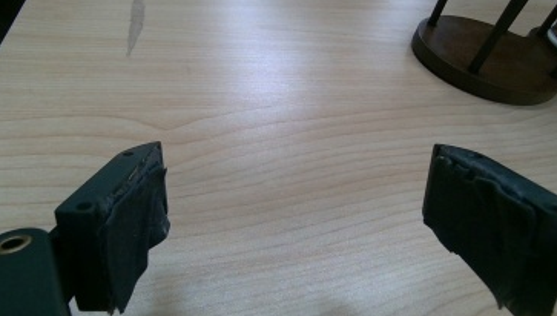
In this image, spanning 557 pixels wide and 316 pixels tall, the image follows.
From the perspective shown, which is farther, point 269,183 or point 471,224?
point 269,183

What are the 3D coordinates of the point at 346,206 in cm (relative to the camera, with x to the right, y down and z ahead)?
(2.9, 2.1, 14.8)

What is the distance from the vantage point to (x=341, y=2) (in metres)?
0.308

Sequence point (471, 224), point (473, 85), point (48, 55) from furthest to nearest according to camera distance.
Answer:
point (473, 85)
point (48, 55)
point (471, 224)

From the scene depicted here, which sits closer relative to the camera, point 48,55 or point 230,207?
point 230,207

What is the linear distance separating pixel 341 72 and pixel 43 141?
175 mm

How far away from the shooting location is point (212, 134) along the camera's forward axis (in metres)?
0.165

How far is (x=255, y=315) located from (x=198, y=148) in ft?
0.261

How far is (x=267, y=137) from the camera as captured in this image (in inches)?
6.68

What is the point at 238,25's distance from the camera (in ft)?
0.805

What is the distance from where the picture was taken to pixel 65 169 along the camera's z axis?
136 mm

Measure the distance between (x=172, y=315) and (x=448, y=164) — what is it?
0.093m

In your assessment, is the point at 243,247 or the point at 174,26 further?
the point at 174,26

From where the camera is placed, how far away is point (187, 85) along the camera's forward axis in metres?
0.188

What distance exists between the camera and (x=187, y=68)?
199mm

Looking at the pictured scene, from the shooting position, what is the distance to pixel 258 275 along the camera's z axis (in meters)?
0.120

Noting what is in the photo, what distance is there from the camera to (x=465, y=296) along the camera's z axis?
12.8 cm

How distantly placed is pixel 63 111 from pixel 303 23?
7.25 inches

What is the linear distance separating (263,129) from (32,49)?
145 millimetres

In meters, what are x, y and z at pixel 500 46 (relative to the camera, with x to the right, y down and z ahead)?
(0.171, -0.086, 0.263)

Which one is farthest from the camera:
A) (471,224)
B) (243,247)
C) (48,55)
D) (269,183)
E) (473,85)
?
(473,85)

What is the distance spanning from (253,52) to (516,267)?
0.191 metres

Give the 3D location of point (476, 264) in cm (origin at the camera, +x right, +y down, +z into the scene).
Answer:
(4.7, 2.5, 8.1)
